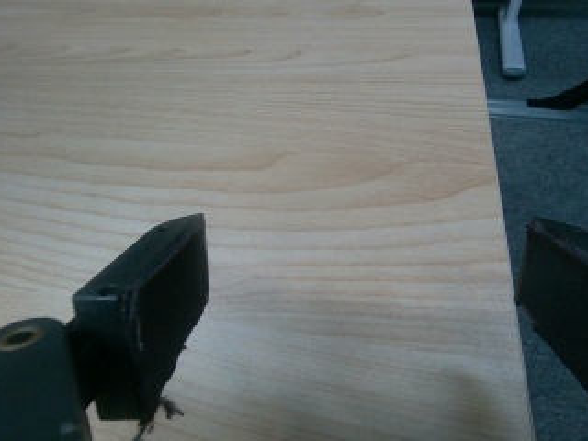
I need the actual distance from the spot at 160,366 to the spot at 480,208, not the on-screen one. 0.128 m
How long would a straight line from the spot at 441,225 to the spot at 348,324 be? 0.055 m
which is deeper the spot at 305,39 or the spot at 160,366 The spot at 305,39
